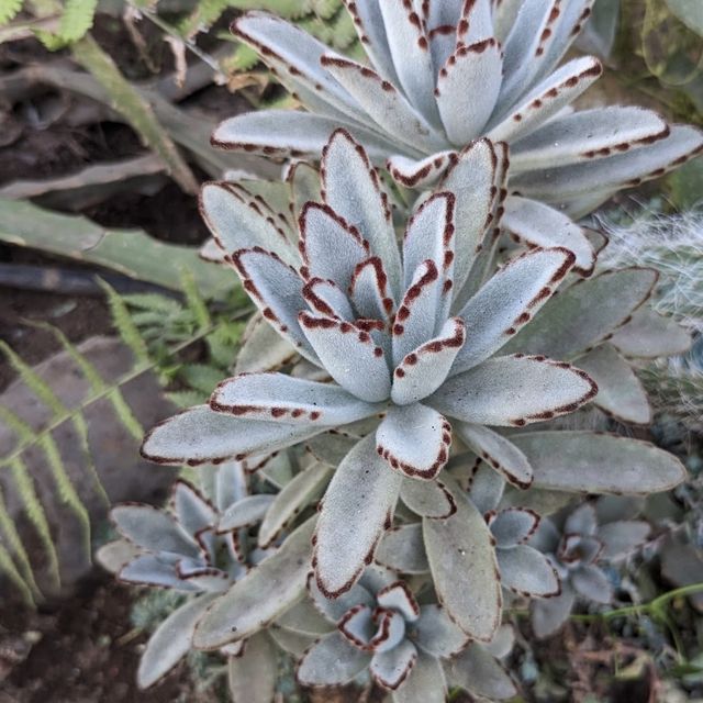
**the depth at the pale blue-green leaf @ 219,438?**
approximately 0.343 meters

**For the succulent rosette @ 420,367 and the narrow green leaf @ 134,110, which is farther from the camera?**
the narrow green leaf

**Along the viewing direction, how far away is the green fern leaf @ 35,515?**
approximately 0.495 meters

